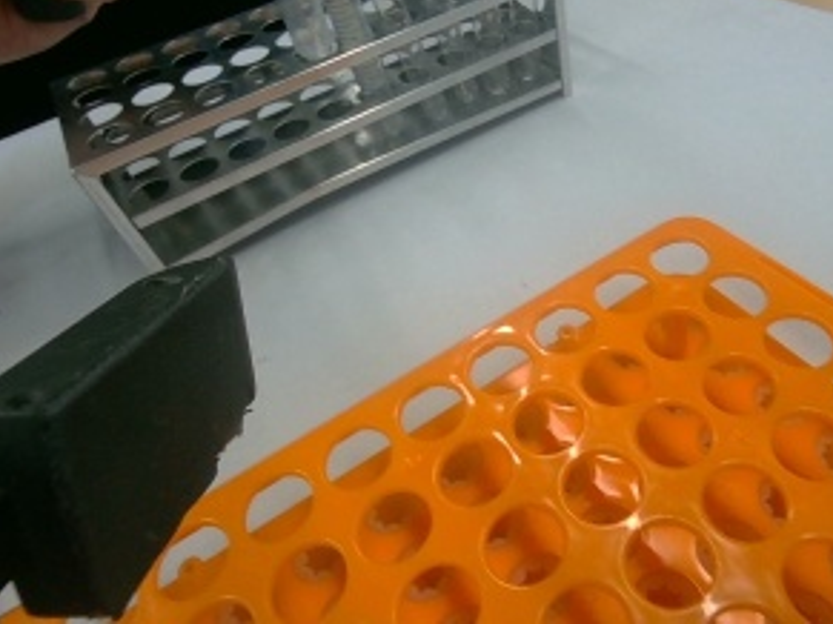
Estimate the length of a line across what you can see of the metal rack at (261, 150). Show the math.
Actual size ≈ 24.1 cm
Opposite edges: (84, 185), (561, 14)
Size in the image = √((561 - 84)² + (185 - 14)²) = 507 px
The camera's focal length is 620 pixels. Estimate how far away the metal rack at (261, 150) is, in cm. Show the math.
Distance = focal length · actual size / size in the image = 620 · 24.1 / 507 = 29.5 cm
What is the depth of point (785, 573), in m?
0.129
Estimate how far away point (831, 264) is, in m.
0.247
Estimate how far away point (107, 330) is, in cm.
6.8
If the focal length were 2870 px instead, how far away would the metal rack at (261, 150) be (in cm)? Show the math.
Distance = focal length · actual size / size in the image = 2870 · 24.1 / 507 = 136.4 cm
